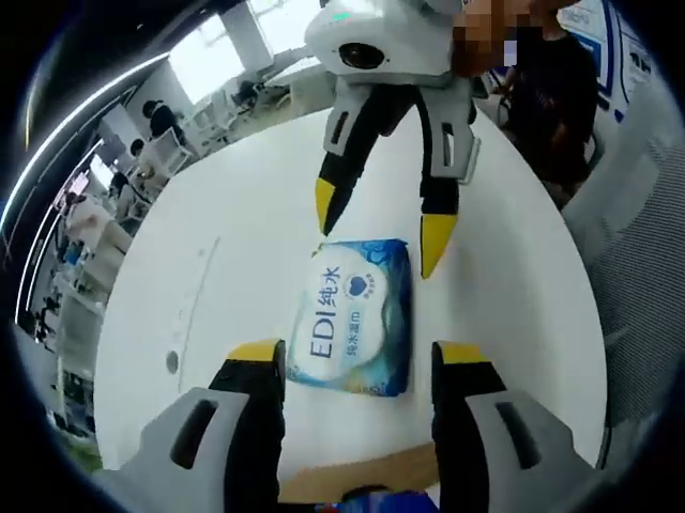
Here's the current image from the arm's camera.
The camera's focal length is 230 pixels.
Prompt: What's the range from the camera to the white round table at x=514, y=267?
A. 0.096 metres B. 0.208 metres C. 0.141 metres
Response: B

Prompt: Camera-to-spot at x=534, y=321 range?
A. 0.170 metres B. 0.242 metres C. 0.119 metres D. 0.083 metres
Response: A

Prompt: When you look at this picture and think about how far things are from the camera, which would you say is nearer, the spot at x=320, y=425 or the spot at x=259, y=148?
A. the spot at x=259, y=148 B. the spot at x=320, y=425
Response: B

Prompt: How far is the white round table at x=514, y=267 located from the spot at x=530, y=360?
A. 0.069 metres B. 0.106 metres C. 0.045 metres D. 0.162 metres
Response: B

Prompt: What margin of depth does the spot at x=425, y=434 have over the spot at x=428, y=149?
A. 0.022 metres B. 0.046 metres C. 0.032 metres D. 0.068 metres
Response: A

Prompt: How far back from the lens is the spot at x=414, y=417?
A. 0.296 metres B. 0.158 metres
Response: B

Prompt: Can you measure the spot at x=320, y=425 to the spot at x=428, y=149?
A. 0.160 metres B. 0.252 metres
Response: B

